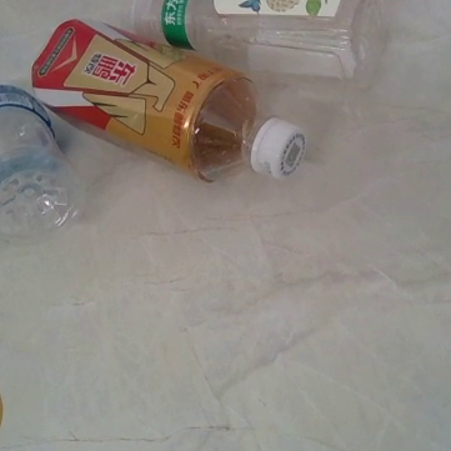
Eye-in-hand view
Prompt: Would moving the gripper 20 cm in its pointing direction leave it still before the white cap at (280, 141)?
Response: no

Prompt: Is the target, the white cap at (280, 141), left or right of where the fingers are?
Response: For the white cap at (280, 141), it's right.

